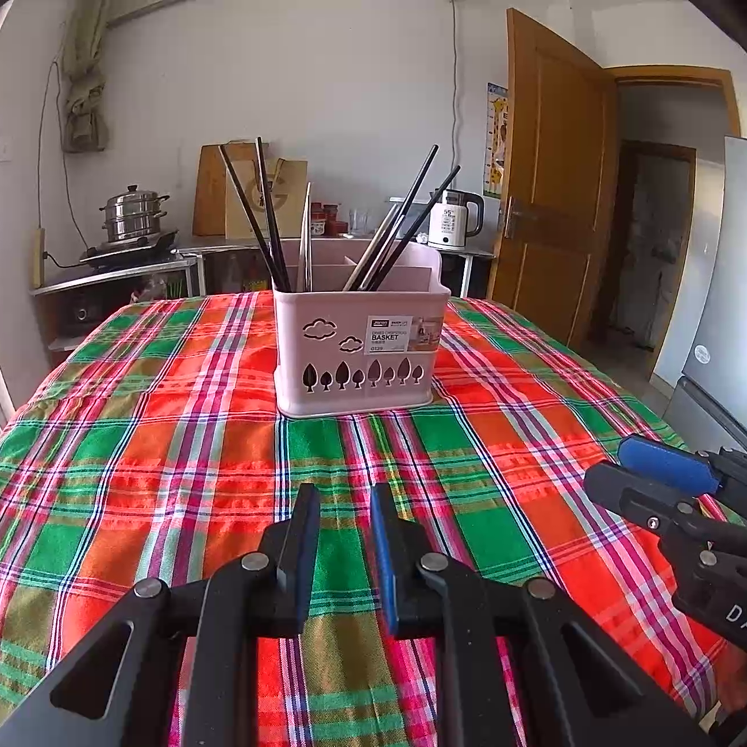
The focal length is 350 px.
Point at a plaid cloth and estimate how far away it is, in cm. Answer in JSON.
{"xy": [152, 457], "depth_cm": 24.3}
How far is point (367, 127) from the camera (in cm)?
126.5
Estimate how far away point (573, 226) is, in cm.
127.2
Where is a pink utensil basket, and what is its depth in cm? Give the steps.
Position in the image: (359, 351)
Edge pixels: (277, 329), (442, 327)
Apparent size = √((442 - 277)² + (329 - 327)²) = 165 px
Physical size ≈ 14.0 cm
Distance from the camera = focal length × physical size / apparent size = 350 × 14.0 / 165 = 29.7 cm
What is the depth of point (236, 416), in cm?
29.3
